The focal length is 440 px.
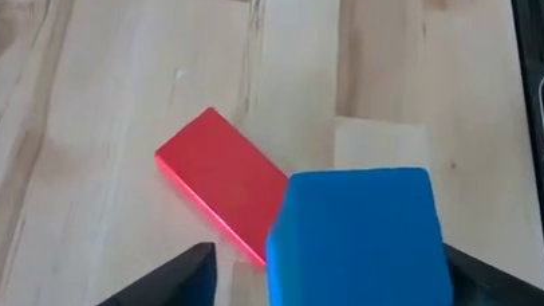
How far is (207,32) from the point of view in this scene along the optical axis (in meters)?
0.210

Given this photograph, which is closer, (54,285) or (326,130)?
(54,285)

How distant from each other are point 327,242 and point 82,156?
0.434ft

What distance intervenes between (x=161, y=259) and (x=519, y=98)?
0.184 metres

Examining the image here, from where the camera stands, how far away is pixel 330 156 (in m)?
0.190

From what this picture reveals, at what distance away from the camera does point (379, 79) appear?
0.685ft

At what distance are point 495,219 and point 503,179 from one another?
2.1 cm

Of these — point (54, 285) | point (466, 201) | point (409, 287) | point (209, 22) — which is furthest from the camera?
point (209, 22)

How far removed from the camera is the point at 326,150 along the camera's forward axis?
0.192m

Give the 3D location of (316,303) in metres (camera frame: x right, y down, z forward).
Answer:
(0.008, 0.028, 0.078)

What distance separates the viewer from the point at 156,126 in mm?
188

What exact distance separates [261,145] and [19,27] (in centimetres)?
12.2

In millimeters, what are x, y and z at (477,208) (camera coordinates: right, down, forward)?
(91, 25, 187)

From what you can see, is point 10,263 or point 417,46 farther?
point 417,46

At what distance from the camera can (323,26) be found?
0.219m

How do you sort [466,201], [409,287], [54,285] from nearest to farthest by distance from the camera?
[409,287] < [54,285] < [466,201]

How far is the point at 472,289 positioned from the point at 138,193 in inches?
5.23

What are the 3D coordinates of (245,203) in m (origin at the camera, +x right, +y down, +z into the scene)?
(-0.010, 0.019, 0.163)

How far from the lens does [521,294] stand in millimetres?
73

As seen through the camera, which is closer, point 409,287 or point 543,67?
point 409,287

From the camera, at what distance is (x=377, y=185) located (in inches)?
3.45

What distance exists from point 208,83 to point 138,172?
51mm

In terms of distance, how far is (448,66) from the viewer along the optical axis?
21.6cm
